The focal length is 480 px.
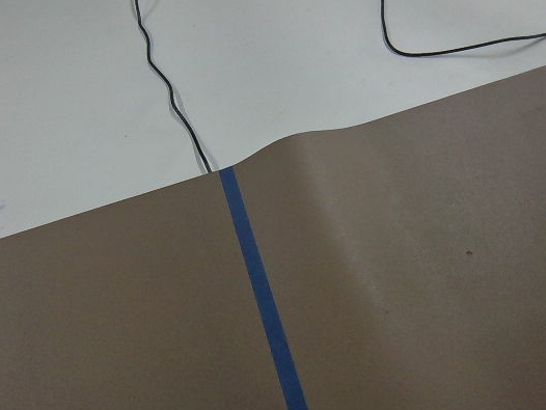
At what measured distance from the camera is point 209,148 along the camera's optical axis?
493 mm

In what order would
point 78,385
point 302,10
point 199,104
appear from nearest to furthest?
point 78,385, point 199,104, point 302,10

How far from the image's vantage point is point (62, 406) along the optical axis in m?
0.267

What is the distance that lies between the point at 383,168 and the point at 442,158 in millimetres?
39

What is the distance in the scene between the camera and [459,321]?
0.257m

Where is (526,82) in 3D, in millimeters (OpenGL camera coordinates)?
(180, 87, -340)

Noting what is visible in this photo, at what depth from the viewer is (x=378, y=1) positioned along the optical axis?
58.1cm

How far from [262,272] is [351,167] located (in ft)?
0.307

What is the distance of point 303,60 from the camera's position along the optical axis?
21.37 inches

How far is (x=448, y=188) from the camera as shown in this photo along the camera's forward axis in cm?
30.3

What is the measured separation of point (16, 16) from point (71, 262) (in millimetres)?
503

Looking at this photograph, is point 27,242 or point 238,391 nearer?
point 238,391

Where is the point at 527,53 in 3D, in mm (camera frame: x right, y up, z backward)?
(267, 159, -503)

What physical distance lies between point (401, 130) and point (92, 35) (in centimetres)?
45.5

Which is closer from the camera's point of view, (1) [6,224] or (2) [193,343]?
(2) [193,343]

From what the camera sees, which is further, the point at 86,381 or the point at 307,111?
the point at 307,111

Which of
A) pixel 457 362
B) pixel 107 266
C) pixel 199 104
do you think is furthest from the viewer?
pixel 199 104

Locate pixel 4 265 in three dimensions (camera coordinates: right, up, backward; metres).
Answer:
(-0.177, -0.040, -0.324)

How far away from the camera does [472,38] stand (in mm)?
525

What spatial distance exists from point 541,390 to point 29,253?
1.034ft

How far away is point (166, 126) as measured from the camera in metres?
0.519

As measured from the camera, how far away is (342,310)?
26.9cm

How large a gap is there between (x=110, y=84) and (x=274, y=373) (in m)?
0.427
